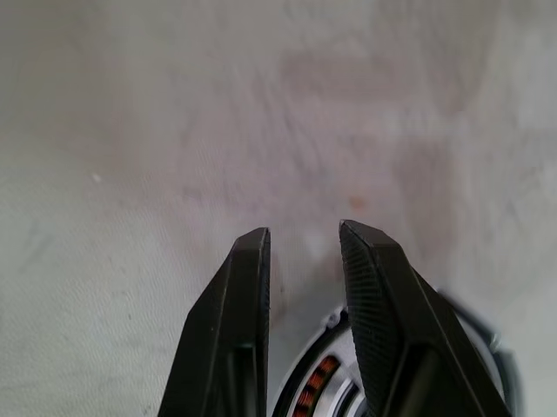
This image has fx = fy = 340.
what depth is the spot at [290, 111] at
I need it in meters. Number only.
0.128
is the spot at [408, 198] nearer to camera compared to the spot at [171, 207]
Return a boolean.
false
Please report the distance between the lens and the spot at [246, 220]. I need it in meters. Number only.
0.121
Say the depth of the spot at [77, 182]. I need it in meters. Number only.
0.104
What's the as-the-crow-flies distance from the spot at [408, 198] to the spot at [236, 146], in meters? Number only.
0.075
